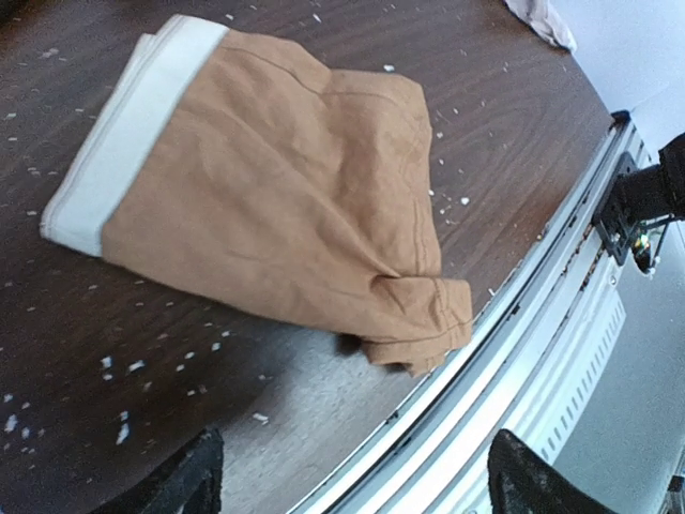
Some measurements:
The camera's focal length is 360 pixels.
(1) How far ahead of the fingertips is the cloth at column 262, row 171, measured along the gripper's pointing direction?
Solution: 0.120 metres
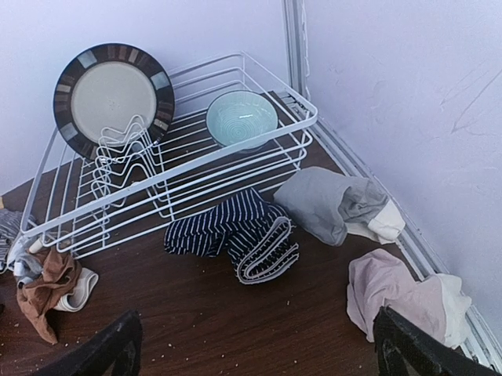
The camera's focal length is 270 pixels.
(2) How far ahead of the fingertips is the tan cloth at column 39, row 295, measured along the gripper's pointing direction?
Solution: 0.095 metres
